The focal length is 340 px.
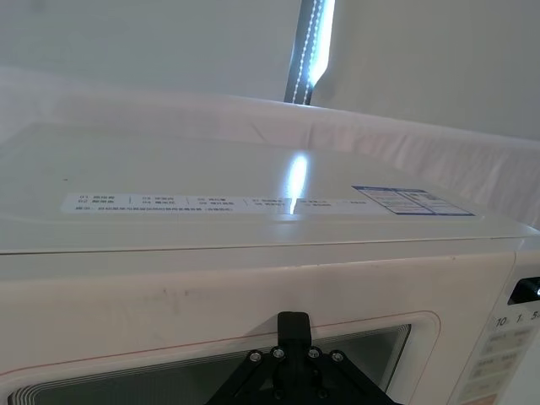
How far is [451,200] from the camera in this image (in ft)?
1.118

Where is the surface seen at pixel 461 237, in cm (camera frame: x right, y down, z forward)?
(13.6, 2.5, 24.0)

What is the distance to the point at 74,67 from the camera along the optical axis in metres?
0.550

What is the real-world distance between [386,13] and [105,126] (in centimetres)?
65.0

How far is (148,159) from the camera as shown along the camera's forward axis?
0.987 ft

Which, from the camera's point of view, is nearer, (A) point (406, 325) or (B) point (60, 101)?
(A) point (406, 325)

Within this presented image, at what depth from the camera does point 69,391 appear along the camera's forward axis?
0.516 feet

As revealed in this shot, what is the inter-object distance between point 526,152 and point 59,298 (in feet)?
3.125

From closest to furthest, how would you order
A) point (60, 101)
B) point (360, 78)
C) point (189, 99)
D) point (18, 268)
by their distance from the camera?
point (18, 268), point (60, 101), point (189, 99), point (360, 78)

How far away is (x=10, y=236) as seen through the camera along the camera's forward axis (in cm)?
15.8

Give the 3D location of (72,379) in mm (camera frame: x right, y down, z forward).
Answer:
(-94, 83, 155)

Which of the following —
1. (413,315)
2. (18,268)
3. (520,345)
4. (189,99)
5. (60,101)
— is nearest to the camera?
(18,268)

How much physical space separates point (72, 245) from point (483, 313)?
0.895 feet

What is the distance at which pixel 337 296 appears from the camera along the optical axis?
18.2cm

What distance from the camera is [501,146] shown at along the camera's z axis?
732 mm

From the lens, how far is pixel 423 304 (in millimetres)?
212

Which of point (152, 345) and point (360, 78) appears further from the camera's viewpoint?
point (360, 78)

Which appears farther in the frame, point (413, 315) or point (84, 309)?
point (413, 315)

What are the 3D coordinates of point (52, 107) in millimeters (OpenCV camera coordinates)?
(-248, -107, 374)

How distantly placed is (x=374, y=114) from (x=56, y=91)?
2.227ft

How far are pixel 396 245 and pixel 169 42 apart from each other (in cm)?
56.5

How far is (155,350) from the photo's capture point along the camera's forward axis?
6.37 inches

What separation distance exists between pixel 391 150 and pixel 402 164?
45 millimetres
